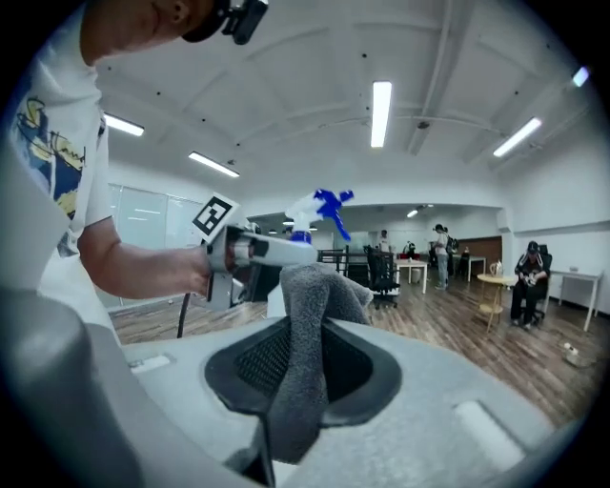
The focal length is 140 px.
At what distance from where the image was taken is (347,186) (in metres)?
3.227

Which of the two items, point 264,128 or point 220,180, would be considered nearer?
point 264,128

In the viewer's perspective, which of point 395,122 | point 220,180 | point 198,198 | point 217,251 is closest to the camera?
point 217,251

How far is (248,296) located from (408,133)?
386.5cm

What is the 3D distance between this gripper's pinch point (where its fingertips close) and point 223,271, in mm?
116

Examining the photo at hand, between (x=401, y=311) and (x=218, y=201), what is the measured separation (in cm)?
295.0

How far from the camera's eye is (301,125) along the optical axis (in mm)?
2470

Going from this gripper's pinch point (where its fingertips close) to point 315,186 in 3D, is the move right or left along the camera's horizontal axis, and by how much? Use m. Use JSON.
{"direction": "right", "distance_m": 0.200}

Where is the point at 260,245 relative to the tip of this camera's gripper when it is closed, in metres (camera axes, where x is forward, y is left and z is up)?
(0.065, 0.050, 0.053)

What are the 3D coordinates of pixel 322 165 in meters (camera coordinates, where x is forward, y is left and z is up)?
(3.340, -0.385, 2.015)

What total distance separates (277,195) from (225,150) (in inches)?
70.86

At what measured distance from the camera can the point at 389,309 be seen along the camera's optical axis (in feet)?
7.590

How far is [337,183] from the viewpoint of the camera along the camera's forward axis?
3.289 m

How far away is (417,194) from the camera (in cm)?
274.1

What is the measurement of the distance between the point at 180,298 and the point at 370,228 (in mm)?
6275

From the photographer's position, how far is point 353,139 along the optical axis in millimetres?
2762

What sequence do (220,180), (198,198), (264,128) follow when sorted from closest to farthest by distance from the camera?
(264,128) < (198,198) < (220,180)

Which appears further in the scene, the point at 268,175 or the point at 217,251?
the point at 268,175

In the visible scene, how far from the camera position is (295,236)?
20.3cm

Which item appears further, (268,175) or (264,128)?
(268,175)

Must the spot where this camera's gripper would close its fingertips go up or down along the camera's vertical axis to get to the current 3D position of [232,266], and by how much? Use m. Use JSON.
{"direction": "up", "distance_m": 0.026}

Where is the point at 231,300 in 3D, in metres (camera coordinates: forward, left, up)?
(0.168, 0.099, -0.072)

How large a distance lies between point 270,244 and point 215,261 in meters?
0.072

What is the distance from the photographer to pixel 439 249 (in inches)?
120.05

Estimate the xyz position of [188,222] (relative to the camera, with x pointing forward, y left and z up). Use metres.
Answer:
(2.923, 2.913, 0.562)

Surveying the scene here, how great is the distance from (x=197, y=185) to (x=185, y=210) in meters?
0.749

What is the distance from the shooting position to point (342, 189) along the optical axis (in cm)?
326.7
